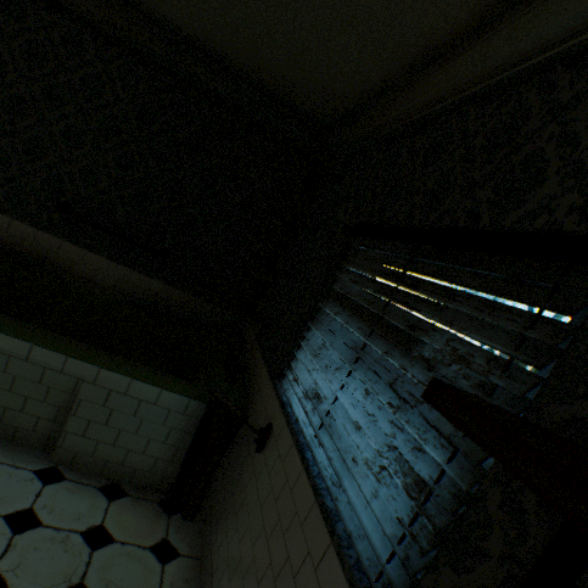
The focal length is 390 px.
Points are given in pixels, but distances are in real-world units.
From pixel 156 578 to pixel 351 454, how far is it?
5.10 ft

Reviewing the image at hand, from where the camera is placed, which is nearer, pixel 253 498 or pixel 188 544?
pixel 253 498

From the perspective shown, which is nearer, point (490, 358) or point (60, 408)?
point (490, 358)

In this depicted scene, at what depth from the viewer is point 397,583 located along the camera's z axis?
39.9 inches

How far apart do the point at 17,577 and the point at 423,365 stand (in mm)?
2182

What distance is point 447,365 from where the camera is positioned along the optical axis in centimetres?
125

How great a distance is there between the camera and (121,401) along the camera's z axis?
2.63 m

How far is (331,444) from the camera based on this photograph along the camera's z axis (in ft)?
5.48

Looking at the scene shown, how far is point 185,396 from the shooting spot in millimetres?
2715

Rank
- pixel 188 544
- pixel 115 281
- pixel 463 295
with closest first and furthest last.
pixel 463 295
pixel 188 544
pixel 115 281

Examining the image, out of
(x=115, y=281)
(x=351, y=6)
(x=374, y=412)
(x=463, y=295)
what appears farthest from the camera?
(x=115, y=281)

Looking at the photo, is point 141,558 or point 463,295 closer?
point 463,295

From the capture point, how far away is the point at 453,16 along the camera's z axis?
70.3 inches

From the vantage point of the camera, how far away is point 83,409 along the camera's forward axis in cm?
258

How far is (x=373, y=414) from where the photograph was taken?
1.47 m

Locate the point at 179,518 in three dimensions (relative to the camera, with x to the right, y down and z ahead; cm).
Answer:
(-81, 160, 263)

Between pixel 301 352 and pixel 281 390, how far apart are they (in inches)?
10.7

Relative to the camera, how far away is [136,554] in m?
2.21

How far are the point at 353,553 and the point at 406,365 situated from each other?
0.67m

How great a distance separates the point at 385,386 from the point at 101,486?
223 cm

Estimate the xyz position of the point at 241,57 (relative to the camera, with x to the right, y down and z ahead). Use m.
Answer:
(-0.41, -1.84, 3.27)

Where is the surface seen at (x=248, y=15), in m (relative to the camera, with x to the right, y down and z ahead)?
(-0.28, -1.72, 2.62)

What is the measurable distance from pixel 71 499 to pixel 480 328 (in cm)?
261
